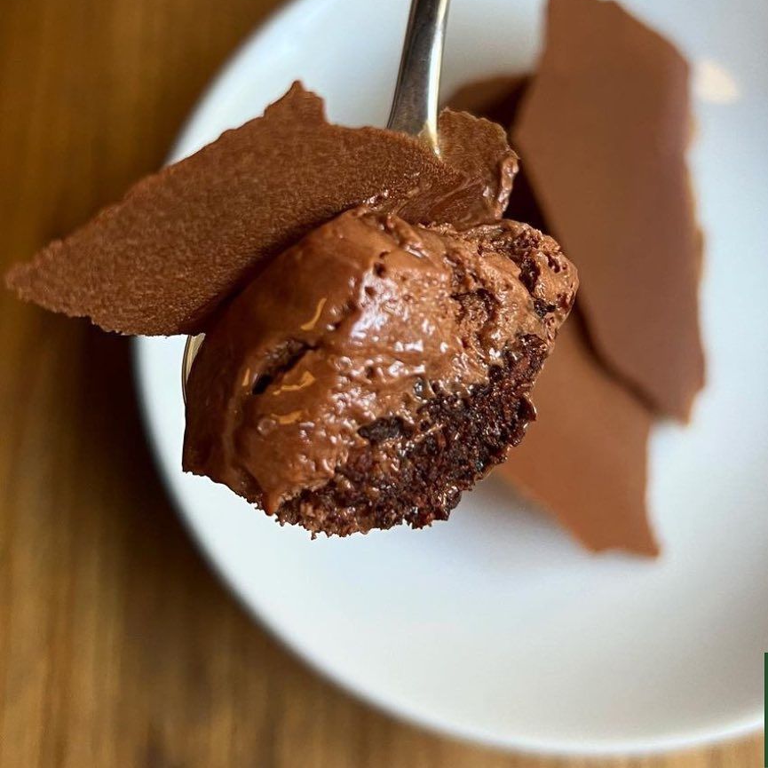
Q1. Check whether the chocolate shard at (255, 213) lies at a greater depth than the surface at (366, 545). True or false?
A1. False

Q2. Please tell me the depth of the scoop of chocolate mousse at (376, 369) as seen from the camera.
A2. 16.6 centimetres

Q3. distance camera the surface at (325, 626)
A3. 23.7 centimetres

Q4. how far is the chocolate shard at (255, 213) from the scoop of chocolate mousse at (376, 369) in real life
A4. 2.3 centimetres

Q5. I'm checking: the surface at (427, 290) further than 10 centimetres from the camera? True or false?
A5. True

